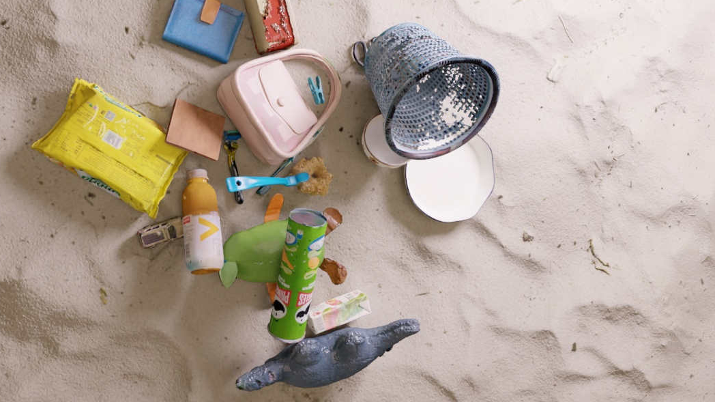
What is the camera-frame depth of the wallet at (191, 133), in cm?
114.2
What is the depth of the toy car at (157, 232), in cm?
115.3
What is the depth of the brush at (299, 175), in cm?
115.3
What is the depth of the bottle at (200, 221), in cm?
114.2
